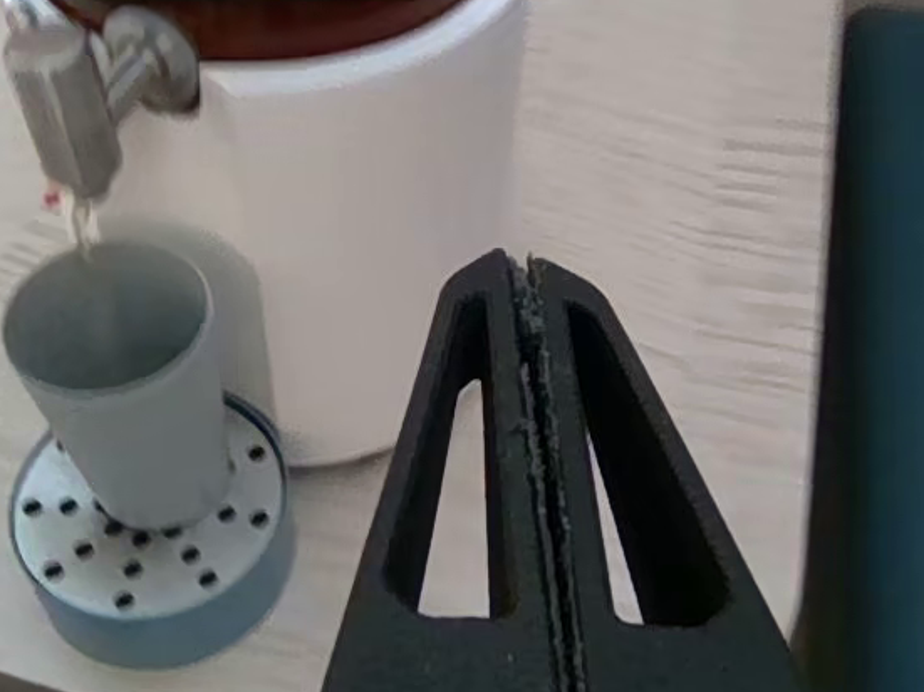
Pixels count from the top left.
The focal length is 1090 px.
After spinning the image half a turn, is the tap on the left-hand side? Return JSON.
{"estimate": "no"}
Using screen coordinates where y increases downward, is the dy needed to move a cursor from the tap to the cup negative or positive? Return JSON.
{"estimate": "positive"}
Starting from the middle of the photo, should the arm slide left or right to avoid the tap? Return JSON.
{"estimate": "right"}
